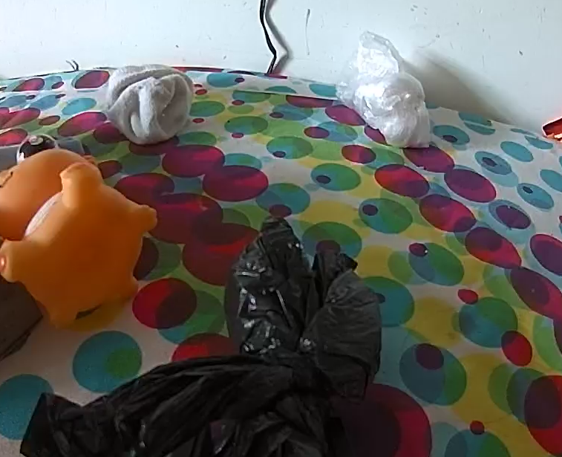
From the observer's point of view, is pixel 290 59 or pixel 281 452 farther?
pixel 290 59

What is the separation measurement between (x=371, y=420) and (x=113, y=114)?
0.664ft

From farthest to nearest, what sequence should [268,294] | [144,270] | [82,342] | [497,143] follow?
[497,143], [144,270], [82,342], [268,294]

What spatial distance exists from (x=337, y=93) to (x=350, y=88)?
17 millimetres

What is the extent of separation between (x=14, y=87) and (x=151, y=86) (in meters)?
0.186

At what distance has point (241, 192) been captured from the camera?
0.212 m

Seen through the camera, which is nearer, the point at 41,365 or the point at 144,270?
the point at 41,365

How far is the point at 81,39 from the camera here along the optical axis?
0.322 meters

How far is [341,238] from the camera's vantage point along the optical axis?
0.191 m

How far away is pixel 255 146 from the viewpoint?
0.245m

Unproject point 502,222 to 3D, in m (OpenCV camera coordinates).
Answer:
(0.110, -0.007, 0.209)

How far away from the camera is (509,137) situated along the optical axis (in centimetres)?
28.5

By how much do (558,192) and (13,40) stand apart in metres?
0.429

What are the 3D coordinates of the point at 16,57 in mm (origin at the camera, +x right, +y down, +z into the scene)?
(-229, -163, 338)

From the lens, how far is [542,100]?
0.289 m

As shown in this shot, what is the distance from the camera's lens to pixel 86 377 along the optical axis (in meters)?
0.134

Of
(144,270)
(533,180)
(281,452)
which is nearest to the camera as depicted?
(281,452)

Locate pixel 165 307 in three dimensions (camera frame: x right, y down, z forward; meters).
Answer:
(-0.041, 0.028, 0.158)

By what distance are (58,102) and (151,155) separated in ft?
0.395

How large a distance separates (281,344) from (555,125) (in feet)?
0.984

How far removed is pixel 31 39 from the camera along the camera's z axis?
325 mm

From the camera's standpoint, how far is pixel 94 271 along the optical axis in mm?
136

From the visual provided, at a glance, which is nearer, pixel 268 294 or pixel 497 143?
pixel 268 294
